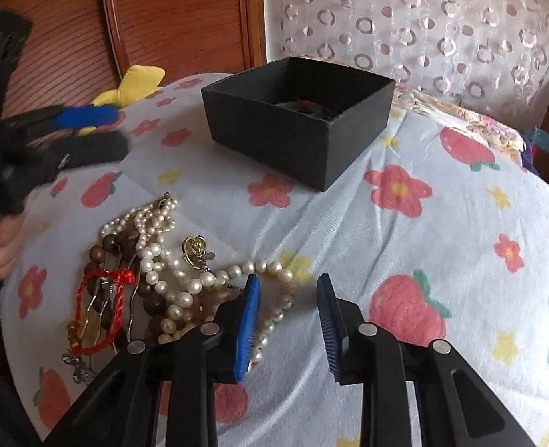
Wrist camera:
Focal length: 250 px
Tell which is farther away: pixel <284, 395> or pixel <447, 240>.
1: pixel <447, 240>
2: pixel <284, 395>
1
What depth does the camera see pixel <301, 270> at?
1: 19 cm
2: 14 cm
2
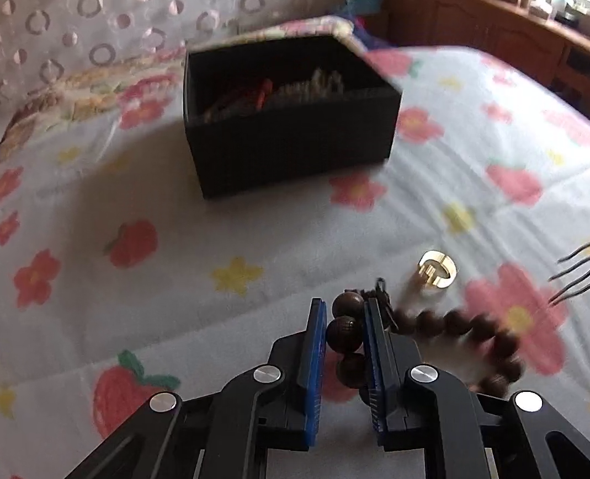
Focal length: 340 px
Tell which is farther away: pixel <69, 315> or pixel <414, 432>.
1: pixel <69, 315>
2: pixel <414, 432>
1
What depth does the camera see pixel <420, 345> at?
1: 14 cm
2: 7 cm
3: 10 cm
1
